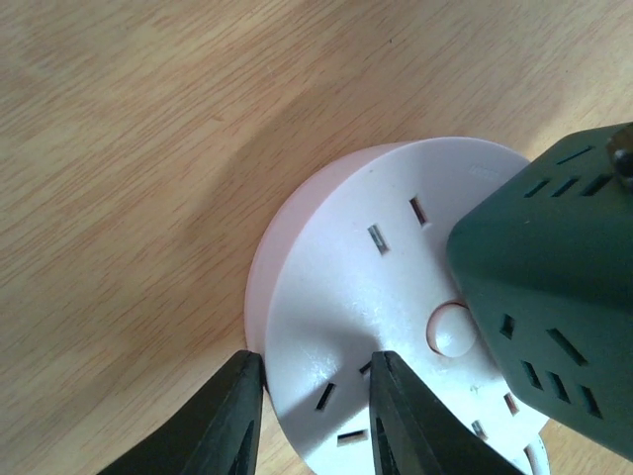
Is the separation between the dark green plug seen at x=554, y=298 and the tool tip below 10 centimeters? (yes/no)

yes

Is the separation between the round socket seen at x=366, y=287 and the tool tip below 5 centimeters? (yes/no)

yes

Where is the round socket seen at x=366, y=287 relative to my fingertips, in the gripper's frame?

right by 1.2 centimeters, then up by 2.1 centimeters, then forward by 0.6 centimeters

